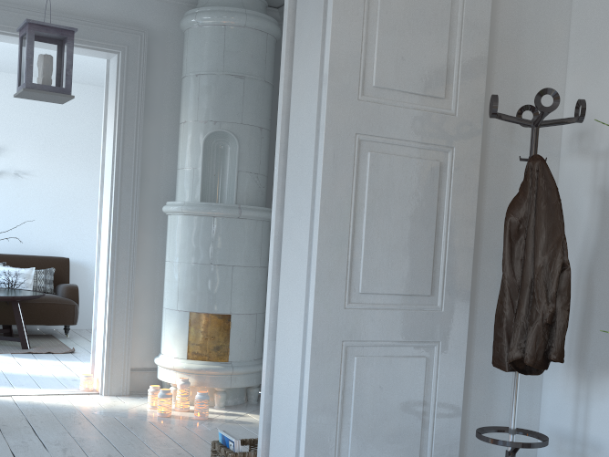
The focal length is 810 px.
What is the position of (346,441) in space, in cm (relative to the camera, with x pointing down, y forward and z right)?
(75, 281, 15)

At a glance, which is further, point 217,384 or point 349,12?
point 217,384

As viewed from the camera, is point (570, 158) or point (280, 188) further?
point (570, 158)

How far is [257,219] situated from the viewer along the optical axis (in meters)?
5.36

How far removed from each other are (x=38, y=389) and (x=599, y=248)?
3.92 metres

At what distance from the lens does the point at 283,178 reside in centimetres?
308

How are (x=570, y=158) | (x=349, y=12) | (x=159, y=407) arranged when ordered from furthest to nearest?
1. (x=159, y=407)
2. (x=570, y=158)
3. (x=349, y=12)

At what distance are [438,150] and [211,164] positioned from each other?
8.80ft

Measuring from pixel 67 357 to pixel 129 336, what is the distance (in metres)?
1.89

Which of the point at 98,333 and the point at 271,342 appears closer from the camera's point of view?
the point at 271,342

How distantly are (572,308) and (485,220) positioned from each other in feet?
1.66

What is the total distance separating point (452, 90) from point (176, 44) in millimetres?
3204

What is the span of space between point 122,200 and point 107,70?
963 millimetres

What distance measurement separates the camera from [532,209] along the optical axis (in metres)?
2.74

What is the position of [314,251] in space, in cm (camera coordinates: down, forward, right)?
(8, 276, 4)

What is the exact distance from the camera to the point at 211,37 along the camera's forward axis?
535 cm

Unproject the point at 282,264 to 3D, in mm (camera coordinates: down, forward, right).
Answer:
(136, 3010, -83)

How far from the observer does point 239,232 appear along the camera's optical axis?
5288 mm

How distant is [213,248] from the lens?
17.2 feet

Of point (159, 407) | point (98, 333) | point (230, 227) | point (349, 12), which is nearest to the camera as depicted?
point (349, 12)

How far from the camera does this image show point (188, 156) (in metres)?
5.40

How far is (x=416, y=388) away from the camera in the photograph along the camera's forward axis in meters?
2.93

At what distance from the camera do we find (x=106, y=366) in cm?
548
